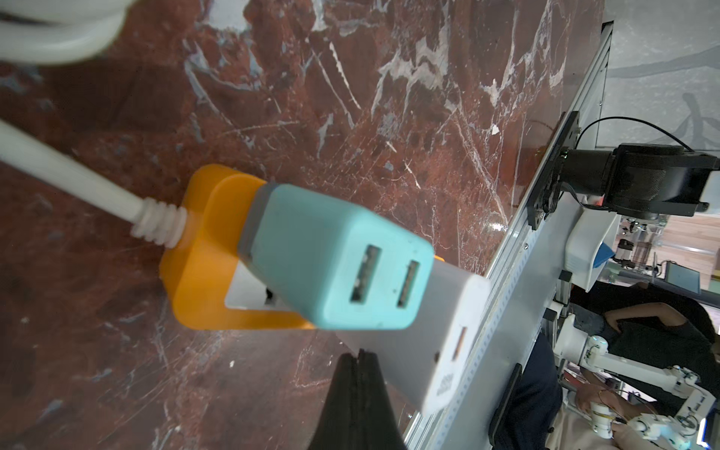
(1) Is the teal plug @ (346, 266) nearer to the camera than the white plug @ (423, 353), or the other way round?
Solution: The teal plug.
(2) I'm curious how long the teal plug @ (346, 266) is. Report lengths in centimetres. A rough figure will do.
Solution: 6 centimeters.
